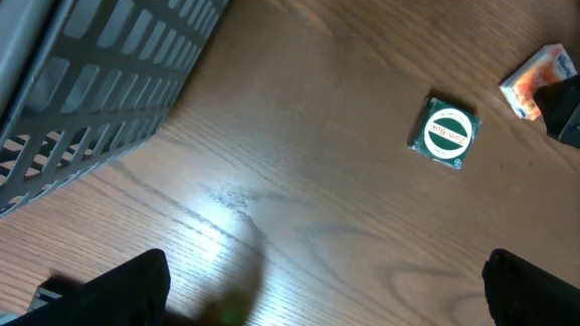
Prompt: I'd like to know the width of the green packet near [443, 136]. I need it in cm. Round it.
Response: From the image, the width of the green packet near [443, 136] is estimated at 6 centimetres.

